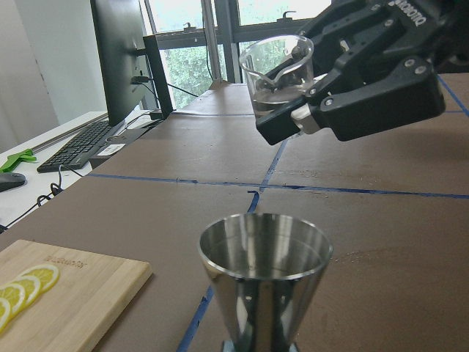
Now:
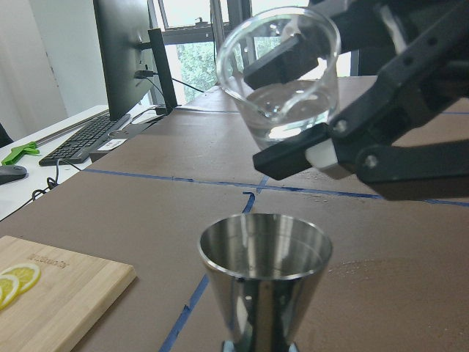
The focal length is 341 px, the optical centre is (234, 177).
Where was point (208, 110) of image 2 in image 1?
[204, 114]
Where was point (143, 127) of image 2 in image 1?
[141, 132]
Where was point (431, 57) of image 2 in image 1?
moved
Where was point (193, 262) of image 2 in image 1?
hidden
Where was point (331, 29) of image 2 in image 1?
moved
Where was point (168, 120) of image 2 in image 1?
[166, 124]
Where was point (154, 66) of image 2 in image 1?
[150, 71]
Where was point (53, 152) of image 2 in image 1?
[51, 158]
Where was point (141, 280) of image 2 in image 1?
[157, 276]
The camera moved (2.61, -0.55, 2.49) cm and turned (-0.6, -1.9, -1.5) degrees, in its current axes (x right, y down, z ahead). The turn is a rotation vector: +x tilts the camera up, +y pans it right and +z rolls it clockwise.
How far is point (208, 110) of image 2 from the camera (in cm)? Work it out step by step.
In image 1: (204, 114)
Lens distortion: small
Without the rotation = (204, 114) rotated by (0.6, 1.9, 1.5) degrees = (217, 110)
Parallax in x = 217 - 208 = 9 px, too small to triangulate
Depth by eye ≈ 102.6 cm
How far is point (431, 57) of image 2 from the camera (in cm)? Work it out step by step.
In image 1: it moved, so can't triangulate
Depth by eye ≈ 11.8 cm
